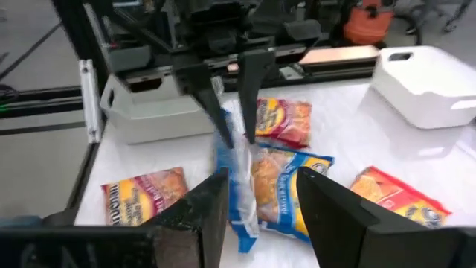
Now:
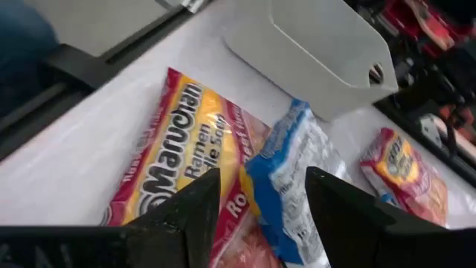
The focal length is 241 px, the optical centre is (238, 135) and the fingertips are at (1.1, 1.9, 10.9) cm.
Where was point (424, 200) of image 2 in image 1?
[289, 128]
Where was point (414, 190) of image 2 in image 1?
[282, 126]
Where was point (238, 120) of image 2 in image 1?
[145, 182]
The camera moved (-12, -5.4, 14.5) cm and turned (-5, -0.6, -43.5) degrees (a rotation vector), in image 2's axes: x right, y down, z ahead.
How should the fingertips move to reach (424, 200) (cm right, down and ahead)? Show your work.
In image 1: (289, 128)
Lens distortion: small
Corrected for the turn = (289, 128) rotated by (5, 0.6, 43.5) degrees = (290, 147)
Disparity in x = 290 - 424 = -134 px
Pixels from centre = 290 - 238 = 52 px
Depth = (focal length * move right - pixels from centre * move ahead) / disparity = (241 * (-12) - 52 * 14.5) / (-134) = (-2892 - 754) / (-134) = -3646 / (-134) = 27.2 cm
Right of the camera: about 21.2 cm
Down from the camera: about 7.5 cm
From the fingertips = (right, down, depth) - fingertips = (21.2, 7.5, 27.2) - (1.1, 1.9, 10.9) = (20.1, 5.6, 16.3) cm
Would the fingertips close on that exact spot? no
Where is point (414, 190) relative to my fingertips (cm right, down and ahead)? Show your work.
In image 1: (282, 126)
Lens distortion: small
Corrected for the turn = (282, 126) rotated by (5, 0.6, 43.5) degrees = (286, 141)
Disparity in x = 286 - 414 = -128 px
Pixels from centre = 286 - 238 = 48 px
Depth = (focal length * move right - pixels from centre * move ahead) / disparity = (241 * (-12) - 48 * 14.5) / (-128) = (-2892 - 696) / (-128) = -3588 / (-128) = 28.0 cm
Right of the camera: about 20.7 cm
Down from the camera: about 6.5 cm
From the fingertips = (right, down, depth) - fingertips = (20.7, 6.5, 28.0) - (1.1, 1.9, 10.9) = (19.6, 4.6, 17.1) cm
Would the fingertips close on that exact spot? no
